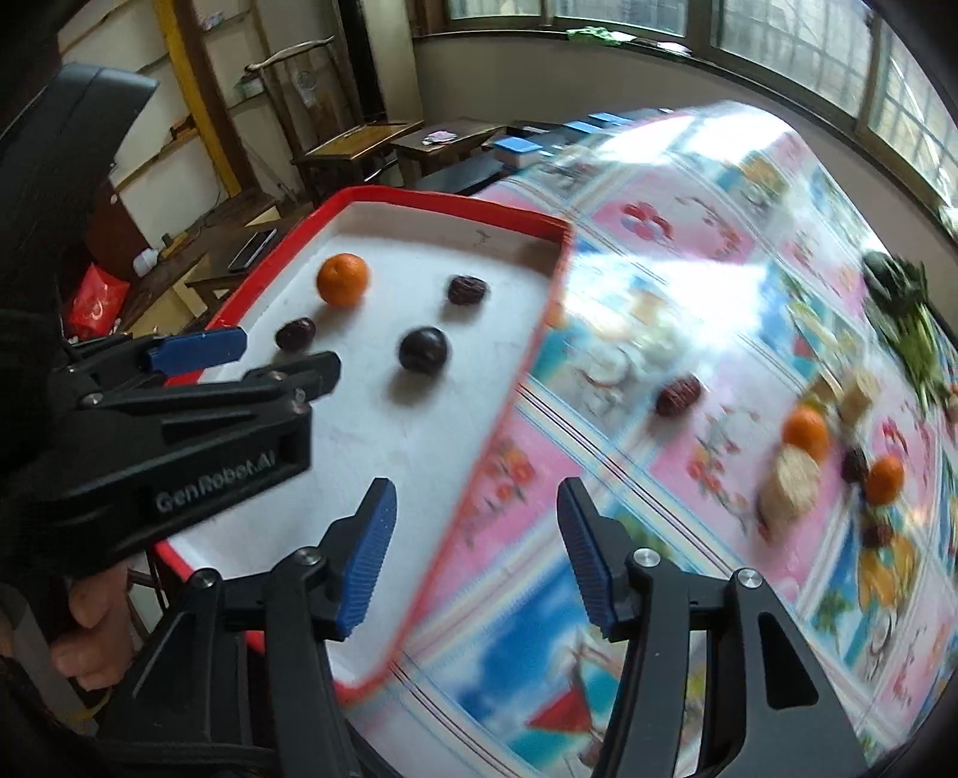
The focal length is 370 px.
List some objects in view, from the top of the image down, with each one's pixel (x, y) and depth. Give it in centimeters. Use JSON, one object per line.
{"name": "wooden chair", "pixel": [330, 152], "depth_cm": 112.2}
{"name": "blue box", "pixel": [515, 152], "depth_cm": 29.1}
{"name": "wooden stool", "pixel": [416, 159], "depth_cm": 107.1}
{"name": "smartphone", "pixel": [257, 245], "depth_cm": 82.1}
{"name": "white tray with red rim", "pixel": [488, 274], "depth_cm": 24.3}
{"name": "orange fruit", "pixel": [342, 279], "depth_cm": 21.1}
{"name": "dark round fruit", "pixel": [461, 290], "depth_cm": 21.7}
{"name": "dark round fruit", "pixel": [424, 350], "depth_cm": 19.1}
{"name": "dried red date", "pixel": [678, 396], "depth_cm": 17.3}

